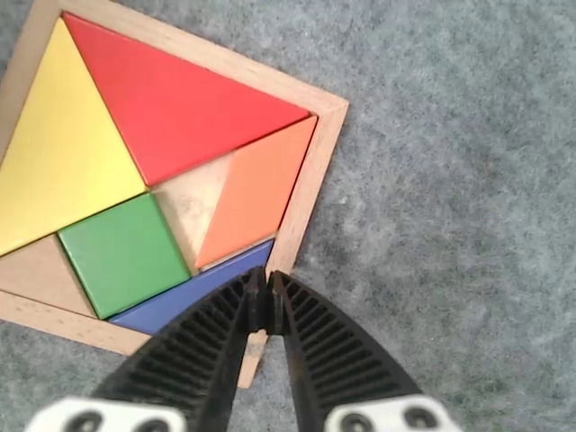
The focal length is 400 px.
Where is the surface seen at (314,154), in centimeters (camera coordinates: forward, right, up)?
(16.1, 0.7, 2.5)

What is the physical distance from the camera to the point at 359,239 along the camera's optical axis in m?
0.172

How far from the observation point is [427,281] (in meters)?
0.177

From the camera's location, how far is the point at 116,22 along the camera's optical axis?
0.487 feet

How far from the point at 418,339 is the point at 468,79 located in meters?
0.117

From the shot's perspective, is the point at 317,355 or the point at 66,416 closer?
the point at 66,416

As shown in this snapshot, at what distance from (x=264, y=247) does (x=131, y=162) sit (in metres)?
0.058

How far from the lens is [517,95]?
0.605ft

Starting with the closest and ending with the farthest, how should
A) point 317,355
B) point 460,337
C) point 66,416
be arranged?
point 66,416 < point 317,355 < point 460,337

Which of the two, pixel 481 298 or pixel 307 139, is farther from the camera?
pixel 481 298

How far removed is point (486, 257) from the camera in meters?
0.181

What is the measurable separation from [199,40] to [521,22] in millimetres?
144

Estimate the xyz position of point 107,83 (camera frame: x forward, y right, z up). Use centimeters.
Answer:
(14.8, -6.9, 4.8)

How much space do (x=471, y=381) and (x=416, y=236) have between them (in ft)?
0.227

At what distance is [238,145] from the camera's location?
0.156 metres

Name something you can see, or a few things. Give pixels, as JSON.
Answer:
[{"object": "parallelogram", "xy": [190, 298]}]

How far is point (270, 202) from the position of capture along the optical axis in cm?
15.9

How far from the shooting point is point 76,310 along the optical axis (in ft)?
0.485
